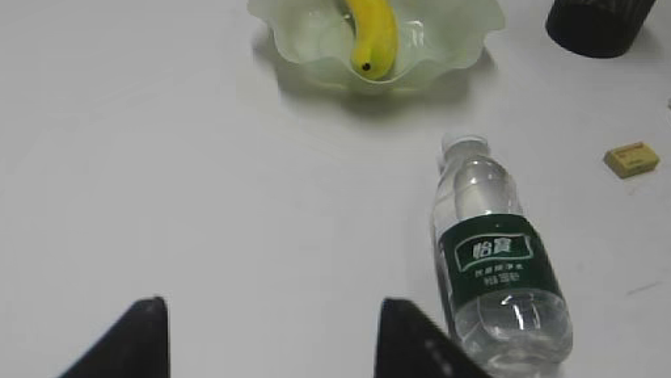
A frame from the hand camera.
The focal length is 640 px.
Question: The bottle length?
Options: 2.7 inches | 6.3 inches | 4.1 inches | 9.6 inches
Answer: 6.3 inches

Question: Which lies at a shorter distance from the camera: the bottle or the banana?
Options: the bottle | the banana
Answer: the bottle

Question: What gripper opening do I need for the bottle?
Options: 2.4 inches | 0.8 inches | 1.4 inches
Answer: 2.4 inches

Question: What's the depth of the yellow eraser in this frame?
Options: 19.1 inches | 11.4 inches
Answer: 19.1 inches

